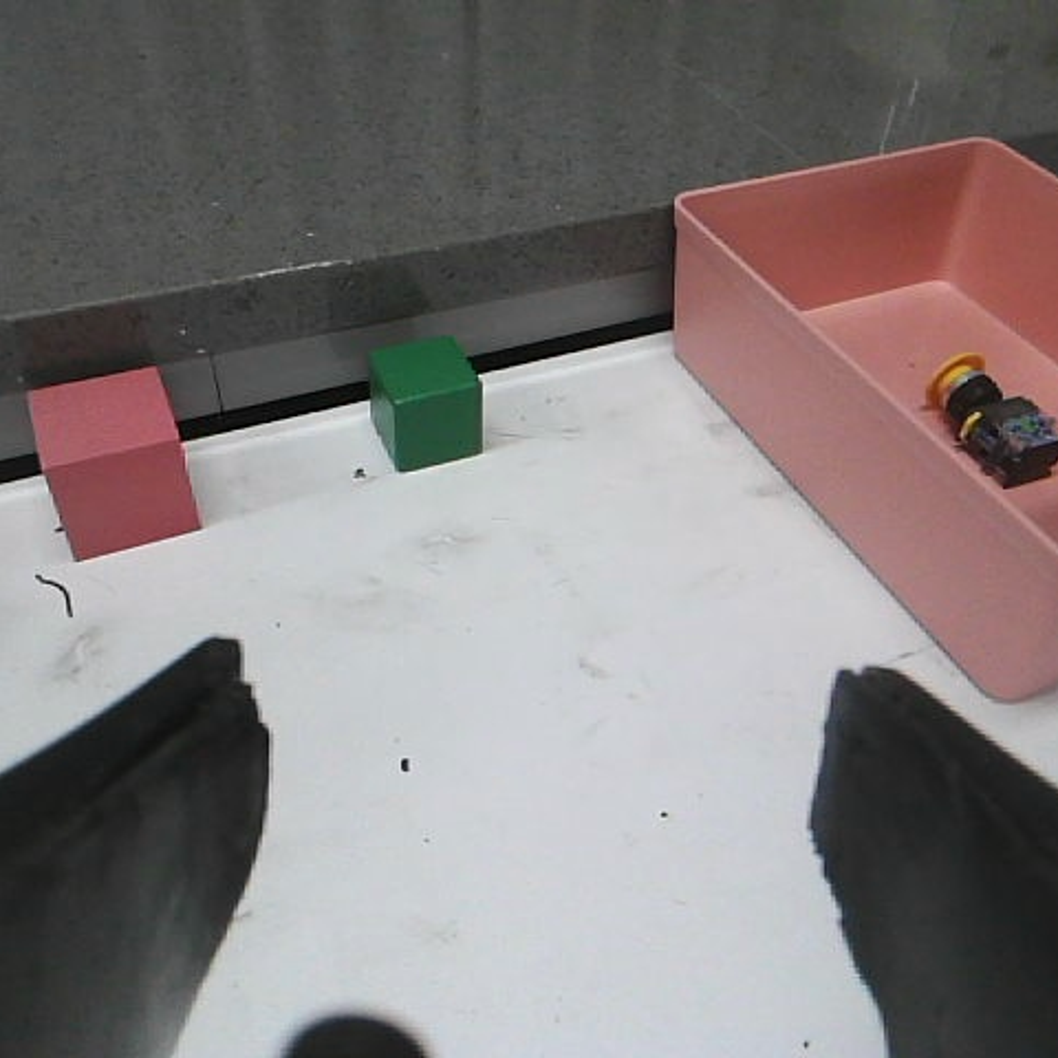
Question: Tell me how far it is between the green cube seen at [426, 395] and the pink bin seen at [829, 285].
Answer: roughly 30 centimeters

Question: Estimate the actual length of the red cube seen at [109, 435].
Answer: roughly 8 centimeters

